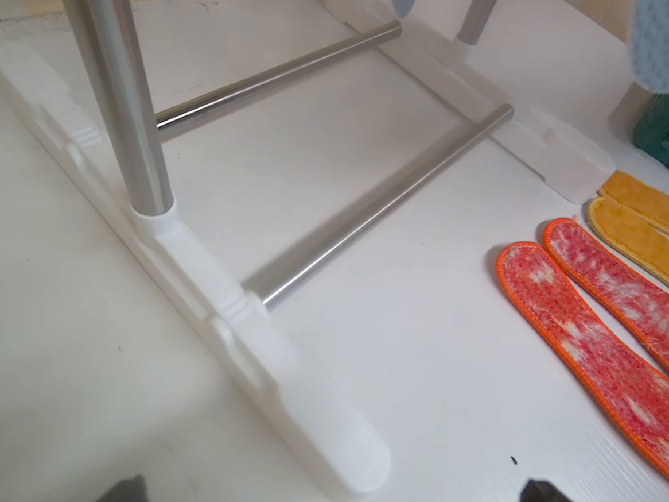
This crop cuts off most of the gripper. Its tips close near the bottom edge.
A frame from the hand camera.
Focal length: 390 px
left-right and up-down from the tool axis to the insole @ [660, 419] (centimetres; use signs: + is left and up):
-24.3, -12.8
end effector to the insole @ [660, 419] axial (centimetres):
15.0
